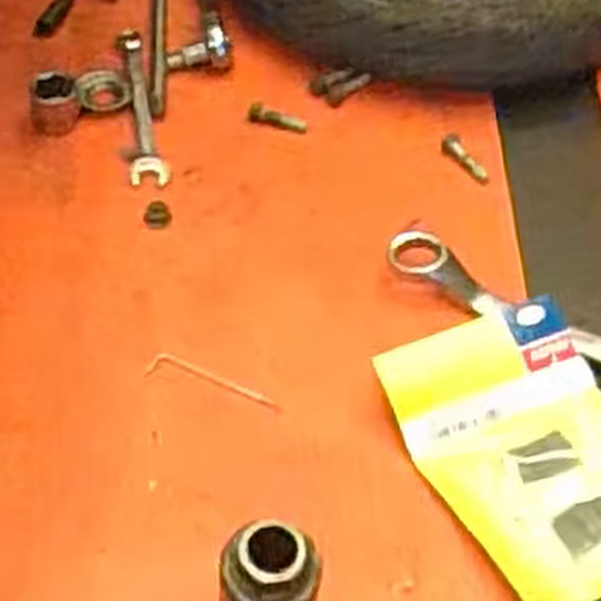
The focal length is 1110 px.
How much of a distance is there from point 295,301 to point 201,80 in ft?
0.893

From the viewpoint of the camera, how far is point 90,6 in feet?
3.653

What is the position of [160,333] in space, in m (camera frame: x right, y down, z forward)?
(-0.105, 0.024, 0.838)

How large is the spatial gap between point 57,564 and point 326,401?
20.9 centimetres

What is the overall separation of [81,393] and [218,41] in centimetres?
38.7

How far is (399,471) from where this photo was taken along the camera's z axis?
2.521 ft

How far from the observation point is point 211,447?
2.575 ft

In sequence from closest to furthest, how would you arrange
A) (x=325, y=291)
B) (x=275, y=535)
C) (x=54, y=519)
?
(x=275, y=535)
(x=54, y=519)
(x=325, y=291)

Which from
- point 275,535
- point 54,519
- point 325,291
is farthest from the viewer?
point 325,291

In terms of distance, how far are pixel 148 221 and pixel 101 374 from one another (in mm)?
148

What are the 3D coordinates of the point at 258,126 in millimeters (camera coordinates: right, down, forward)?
(-37, -155, 980)

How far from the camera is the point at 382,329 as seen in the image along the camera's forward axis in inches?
32.61

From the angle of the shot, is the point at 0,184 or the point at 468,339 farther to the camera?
the point at 0,184

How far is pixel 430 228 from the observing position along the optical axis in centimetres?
89.5

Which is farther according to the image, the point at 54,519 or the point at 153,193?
the point at 153,193

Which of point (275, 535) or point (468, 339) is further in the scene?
point (468, 339)

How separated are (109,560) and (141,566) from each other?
0.067 feet

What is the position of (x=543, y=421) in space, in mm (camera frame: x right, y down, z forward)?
(167, 81, 796)

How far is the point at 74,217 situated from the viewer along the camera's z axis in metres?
0.915

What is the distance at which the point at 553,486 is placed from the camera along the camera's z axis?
76.5cm

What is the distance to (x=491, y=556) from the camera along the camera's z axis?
73.9cm

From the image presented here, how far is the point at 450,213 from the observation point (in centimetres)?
91.6
